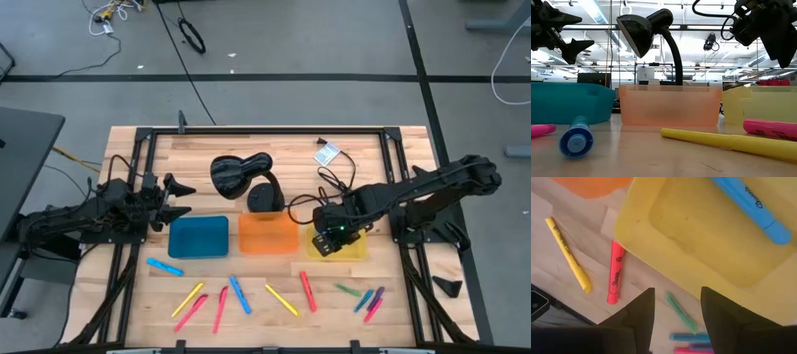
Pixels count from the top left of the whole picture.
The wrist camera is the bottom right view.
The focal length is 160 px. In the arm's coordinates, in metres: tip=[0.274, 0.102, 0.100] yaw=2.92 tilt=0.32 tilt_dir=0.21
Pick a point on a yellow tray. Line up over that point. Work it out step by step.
Yellow tray: at (655, 241)
Where the gripper would land: (698, 241)
Gap right in the picture ≈ -0.056 m
Gap up in the picture ≈ -0.005 m
Picture right, in the arm's axes = (cos(yaw), sin(yaw)) = (cos(2.92), sin(2.92)) = (-0.976, 0.220)
Picture up, in the arm's axes = (-sin(yaw), cos(yaw)) = (-0.220, -0.976)
Move = gap right × picture right + gap up × picture up = -0.056 × (-0.976, 0.220) + (-0.005) × (-0.220, -0.976) = (0.056, -0.007) m
New position = tip + move = (0.274, 0.102) + (0.056, -0.007) = (0.330, 0.095) m
Length of the move = √(0.056² + (-0.007)²) = 0.056 m
Lined up to begin with (within 0.02 m)? 0.056 ≥ 0.02, so no
